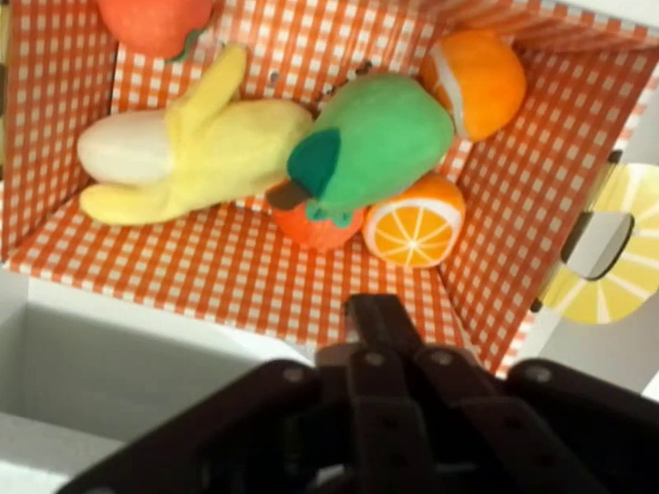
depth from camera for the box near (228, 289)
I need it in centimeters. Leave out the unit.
31.6

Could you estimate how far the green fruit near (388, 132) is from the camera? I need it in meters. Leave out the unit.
0.283

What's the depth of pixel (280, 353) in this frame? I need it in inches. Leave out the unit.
16.5

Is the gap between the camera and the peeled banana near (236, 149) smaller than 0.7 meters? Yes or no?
yes

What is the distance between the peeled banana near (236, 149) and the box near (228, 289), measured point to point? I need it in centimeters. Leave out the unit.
7.5

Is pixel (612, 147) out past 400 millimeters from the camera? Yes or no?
no

